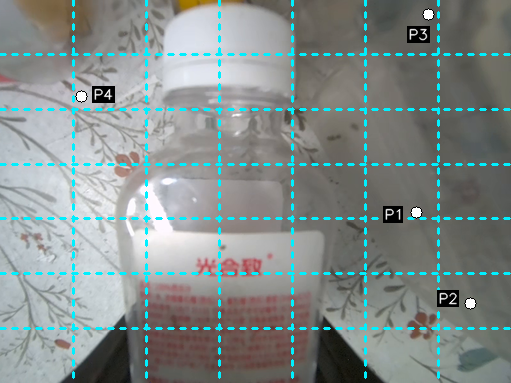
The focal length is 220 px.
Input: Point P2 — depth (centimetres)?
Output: Around 14.3 centimeters.
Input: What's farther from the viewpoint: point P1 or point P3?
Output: The farther one is point P1.
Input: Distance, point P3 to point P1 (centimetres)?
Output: The distance is about 8.1 centimeters.
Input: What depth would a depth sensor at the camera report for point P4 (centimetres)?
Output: Somewhere near 7.8 centimeters.
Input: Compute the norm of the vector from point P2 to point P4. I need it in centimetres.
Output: Close to 22.4 centimeters.
